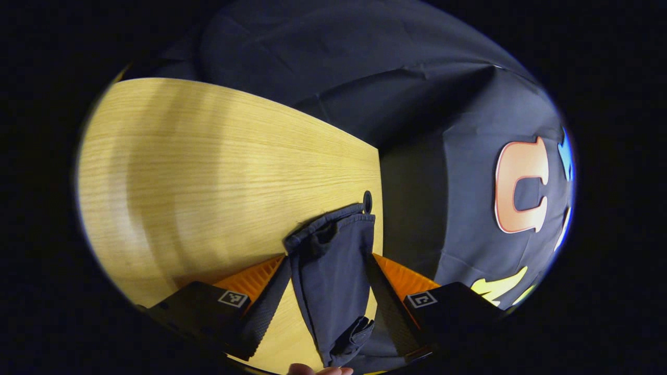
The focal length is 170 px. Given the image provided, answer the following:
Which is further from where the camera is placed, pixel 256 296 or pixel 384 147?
pixel 384 147

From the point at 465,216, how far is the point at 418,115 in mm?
344

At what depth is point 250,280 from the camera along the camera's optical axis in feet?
0.28

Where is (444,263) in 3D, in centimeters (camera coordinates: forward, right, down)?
(35.8, 32.1, 24.0)

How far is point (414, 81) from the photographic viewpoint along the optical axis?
34.9cm

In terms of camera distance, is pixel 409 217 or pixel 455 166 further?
pixel 409 217

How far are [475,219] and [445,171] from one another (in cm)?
17.3

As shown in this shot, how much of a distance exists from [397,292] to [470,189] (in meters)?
0.41

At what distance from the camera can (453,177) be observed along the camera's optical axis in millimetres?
347

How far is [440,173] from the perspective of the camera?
36.4 cm

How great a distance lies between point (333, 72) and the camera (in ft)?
1.20

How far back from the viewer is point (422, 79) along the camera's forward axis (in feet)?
1.10

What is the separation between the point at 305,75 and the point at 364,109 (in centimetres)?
22.0

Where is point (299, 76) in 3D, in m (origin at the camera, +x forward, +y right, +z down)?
(0.379, -0.101, -0.384)

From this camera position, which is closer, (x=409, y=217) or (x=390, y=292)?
(x=390, y=292)

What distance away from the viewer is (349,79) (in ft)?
1.27

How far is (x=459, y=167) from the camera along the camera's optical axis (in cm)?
33.7
